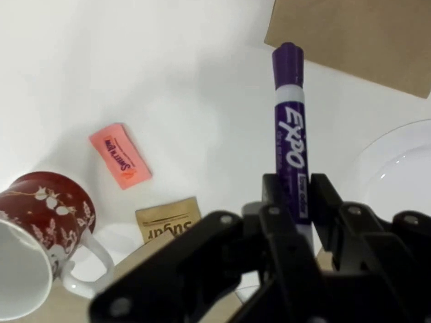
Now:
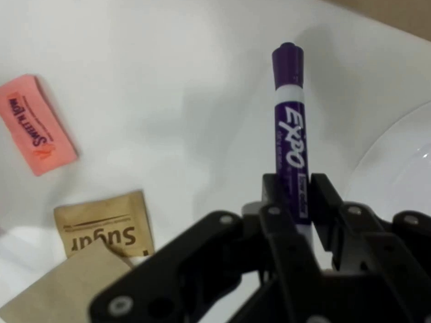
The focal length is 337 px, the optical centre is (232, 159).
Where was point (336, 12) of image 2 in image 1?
[327, 72]
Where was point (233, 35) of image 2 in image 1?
[255, 91]
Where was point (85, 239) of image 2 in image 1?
[158, 230]
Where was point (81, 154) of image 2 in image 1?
[153, 174]
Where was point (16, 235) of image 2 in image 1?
[110, 229]
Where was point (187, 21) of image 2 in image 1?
[224, 83]
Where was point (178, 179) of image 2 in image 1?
[220, 188]
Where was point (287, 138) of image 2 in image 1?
moved
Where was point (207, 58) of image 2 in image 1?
[238, 107]
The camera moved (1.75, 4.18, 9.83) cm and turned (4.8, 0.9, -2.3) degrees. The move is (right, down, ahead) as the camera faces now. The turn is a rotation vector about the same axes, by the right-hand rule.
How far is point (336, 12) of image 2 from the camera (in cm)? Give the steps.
In image 1: (327, 72)
Lens distortion: small
With the camera's turn undone = (327, 72) rotated by (-4.8, -0.9, 2.3) degrees = (322, 106)
Disparity in y = 106 − 12 = 94 px
Pixels from centre = 106 − 159 = -53 px
Depth = (focal length × move down − pixels from centre × move ahead) / disparity = (337 × 4.18 − (-53) × 9.83) / 94 = (1408.66 − (-520.99)) / 94 = 1929.65 / 94 = 20.5 cm
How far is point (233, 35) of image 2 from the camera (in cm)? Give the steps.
In image 1: (255, 91)
Lens distortion: small
With the camera's turn undone = (255, 91) rotated by (-4.8, -0.9, 2.3) degrees = (252, 121)
Disparity in y = 121 − 35 = 86 px
Pixels from centre = 121 − 159 = -38 px
Depth = (focal length × move down − pixels from centre × move ahead) / disparity = (337 × 4.18 − (-38) × 9.83) / 86 = (1408.66 − (-373.54)) / 86 = 1782.2 / 86 = 20.7 cm
